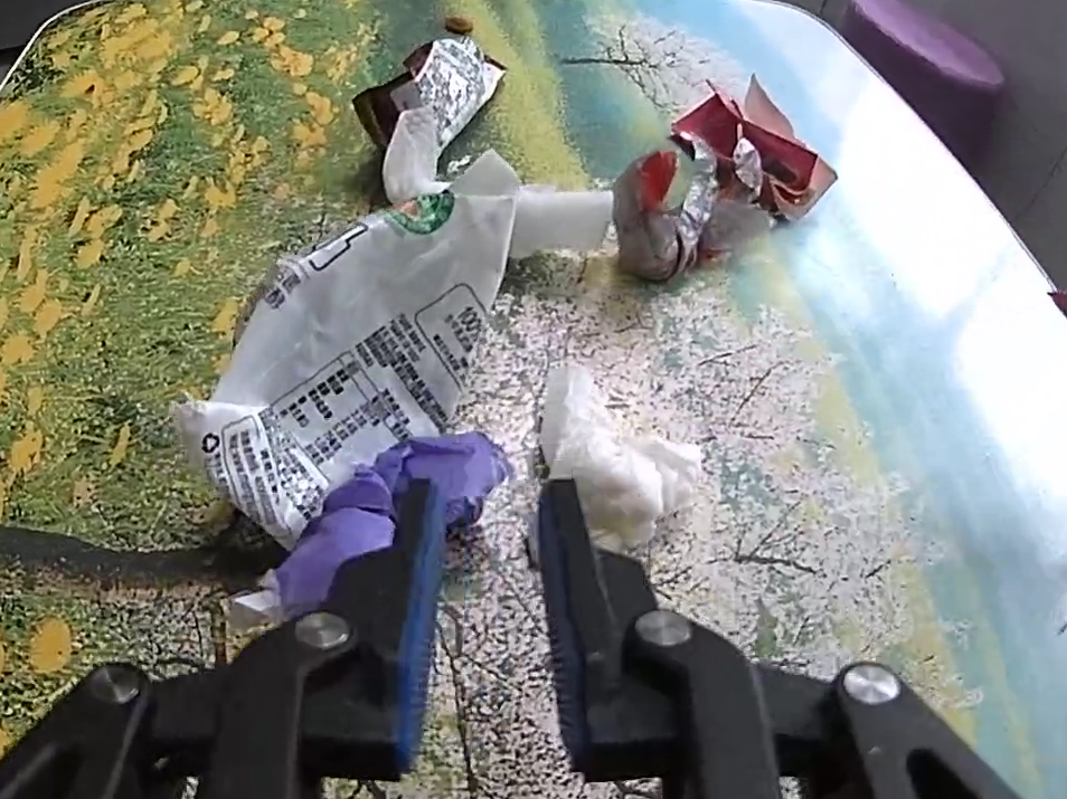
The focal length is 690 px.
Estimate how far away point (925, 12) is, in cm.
107.1
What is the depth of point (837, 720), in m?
0.061
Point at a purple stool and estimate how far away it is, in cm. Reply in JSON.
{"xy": [944, 73], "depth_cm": 82.1}
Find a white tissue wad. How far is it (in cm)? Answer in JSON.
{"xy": [633, 482], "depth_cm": 17.0}
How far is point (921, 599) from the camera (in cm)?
17.7
